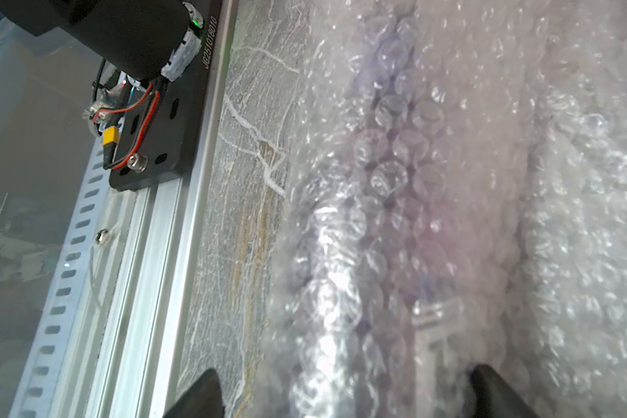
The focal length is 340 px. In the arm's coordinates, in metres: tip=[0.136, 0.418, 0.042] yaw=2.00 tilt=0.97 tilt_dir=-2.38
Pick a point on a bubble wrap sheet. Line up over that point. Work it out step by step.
Bubble wrap sheet: at (575, 187)
Where the gripper would land: (352, 388)
Offset right in the image ≈ 0.069 m
Offset up in the image ≈ 0.057 m
Image right, in the arm's axes = (cos(yaw), sin(yaw)) = (cos(2.00), sin(2.00)) = (-0.416, 0.909)
Image up, in the arm's axes = (-sin(yaw), cos(yaw)) = (-0.909, -0.416)
Move = offset right · image right + offset up · image up = 0.069 · (-0.416, 0.909) + 0.057 · (-0.909, -0.416) = (-0.081, 0.039) m
New position = tip + move = (0.136, 0.418) + (-0.081, 0.039) = (0.055, 0.457) m
Distance to move = √((-0.081)² + 0.039²) = 0.090 m
Lined up to begin with (within 0.02 m)? 0.090 ≥ 0.02, so no
